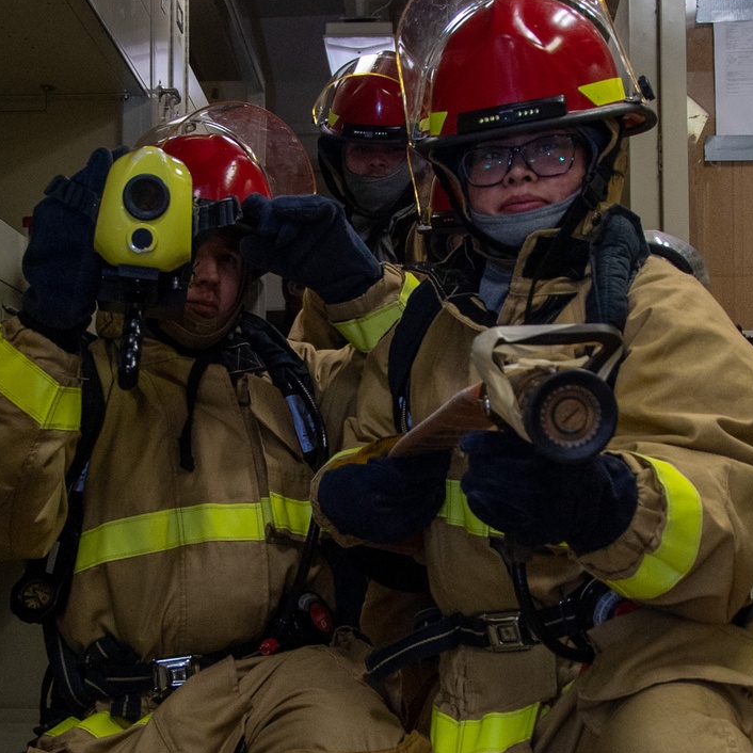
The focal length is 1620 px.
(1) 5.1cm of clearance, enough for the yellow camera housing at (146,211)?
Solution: No.
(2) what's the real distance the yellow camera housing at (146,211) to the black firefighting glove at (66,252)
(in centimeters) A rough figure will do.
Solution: Just about 12cm.
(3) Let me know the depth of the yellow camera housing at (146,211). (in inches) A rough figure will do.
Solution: Close to 82in.
